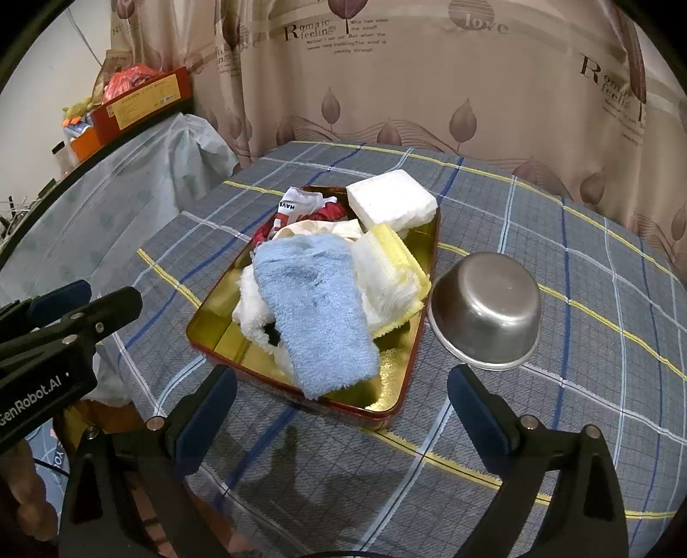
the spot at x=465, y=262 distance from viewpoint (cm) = 22.5
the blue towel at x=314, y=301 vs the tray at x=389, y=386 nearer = blue towel
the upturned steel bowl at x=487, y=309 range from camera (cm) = 19.1
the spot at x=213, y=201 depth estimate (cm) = 42.6
